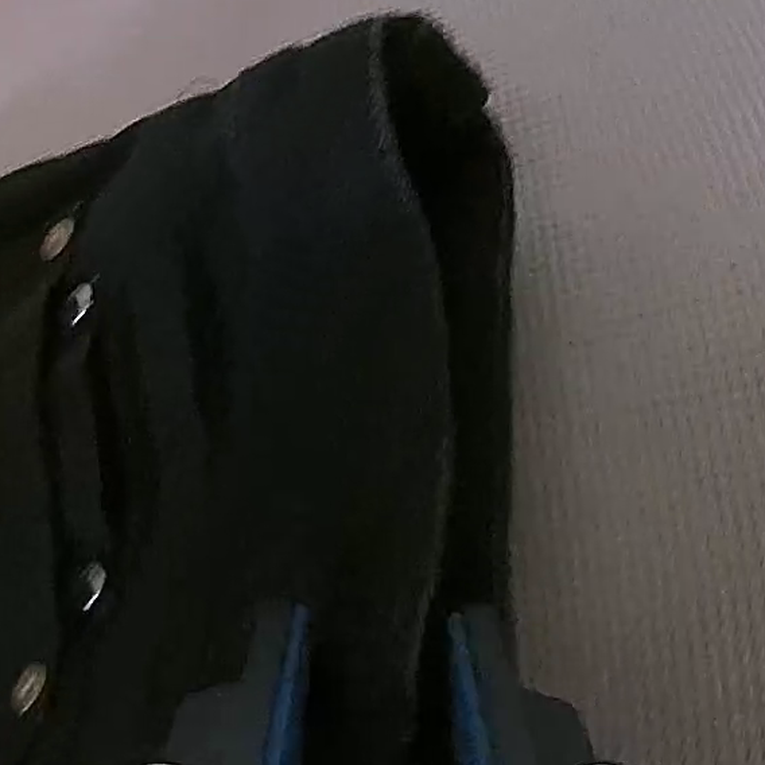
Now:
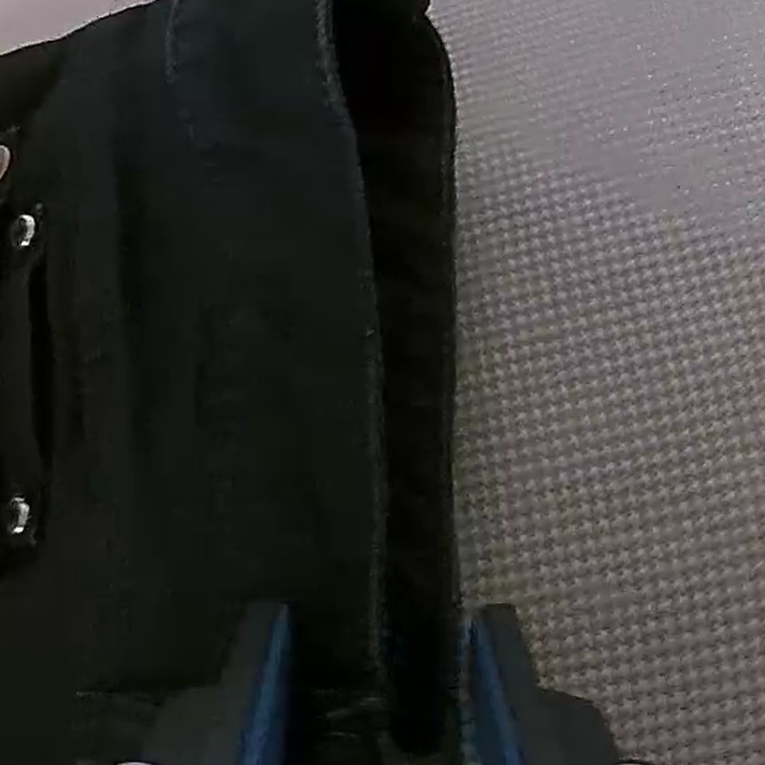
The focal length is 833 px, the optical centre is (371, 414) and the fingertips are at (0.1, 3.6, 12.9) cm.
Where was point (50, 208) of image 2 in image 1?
[107, 282]
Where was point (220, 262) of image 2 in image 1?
[291, 349]
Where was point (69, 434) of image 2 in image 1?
[142, 515]
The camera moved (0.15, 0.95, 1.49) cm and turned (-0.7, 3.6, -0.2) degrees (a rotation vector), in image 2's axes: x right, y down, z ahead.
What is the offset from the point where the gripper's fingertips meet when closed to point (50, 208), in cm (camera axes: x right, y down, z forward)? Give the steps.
Match in image 1: (107, 282)
Lens distortion: too large to triangulate
Depth by eye ≈ 17.0 cm
Right of the camera ≈ -7.1 cm
Down from the camera ≈ -4.5 cm
From the fingertips = (right, down, depth) − fingertips = (-7.1, -4.5, 17.0) − (0.1, 3.6, 12.9) = (-7.2, -8.1, 4.1) cm
Between the fingers? no
